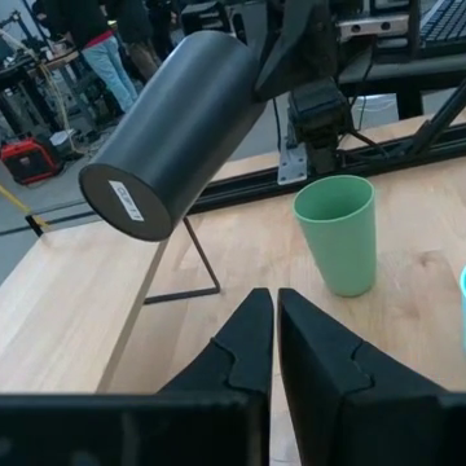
Question: If the image were flipped vertically, which would be further left, the green cup or the black tumbler?
Answer: the black tumbler

Question: If this photo were flipped upside down, would the black tumbler appear below the green cup?
Answer: yes

Question: So that the arms' paths don't cross, which object should the left-hand arm in the image handle, the black tumbler or the green cup?
Answer: the black tumbler

Question: Would it be incorrect to say the green cup sits farther from the lens than the black tumbler?
Answer: no

Question: Reading the image line by line, starting at the top like a page of text, which of the black tumbler or the green cup comes earlier?
Answer: the black tumbler

